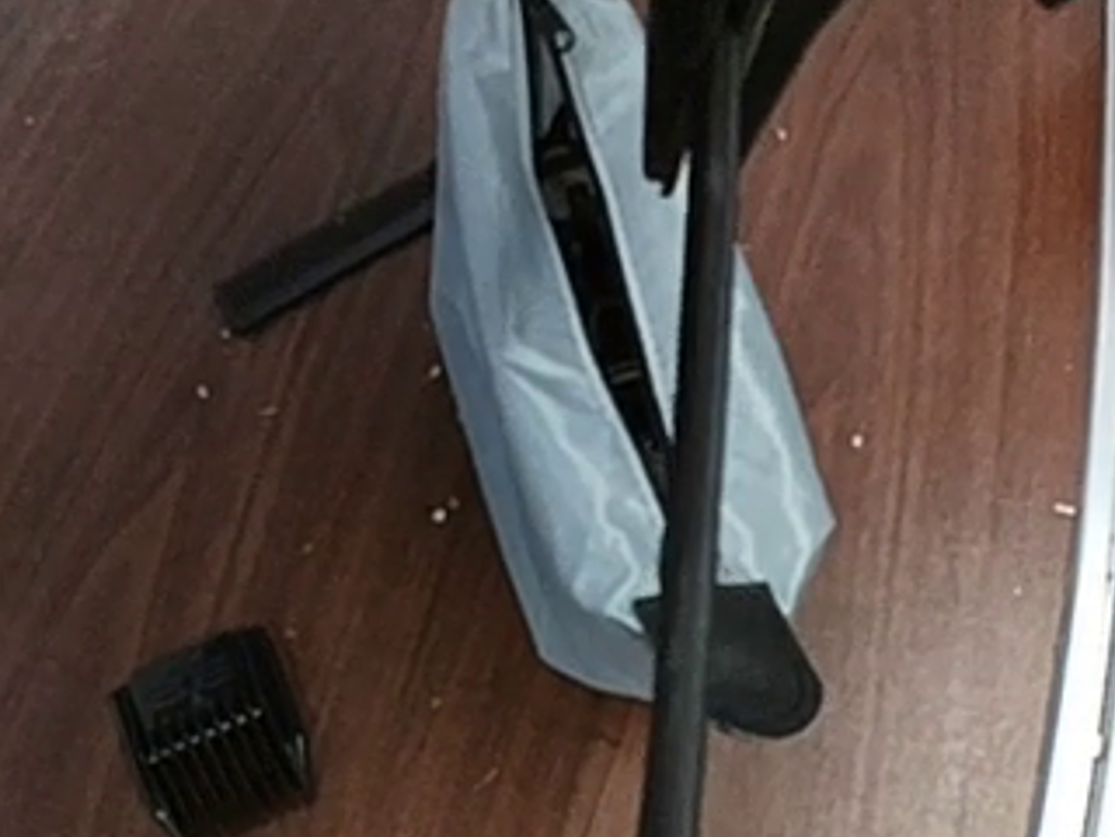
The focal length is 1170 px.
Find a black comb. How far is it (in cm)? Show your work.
Location: (214, 723)
Opposite edges: (182, 649), (250, 829)
Span in the image = sqrt((250 - 182)^2 + (829 - 649)^2) = 192 px
Physical span: about 5.4 cm
Depth = focal length * physical span / span in the image = 1170 * 5.4 / 192 = 32.9 cm
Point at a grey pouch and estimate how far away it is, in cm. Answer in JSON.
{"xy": [552, 235], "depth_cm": 27.3}
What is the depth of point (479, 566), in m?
0.34
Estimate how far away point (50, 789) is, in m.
0.31
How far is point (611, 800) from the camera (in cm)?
30.9
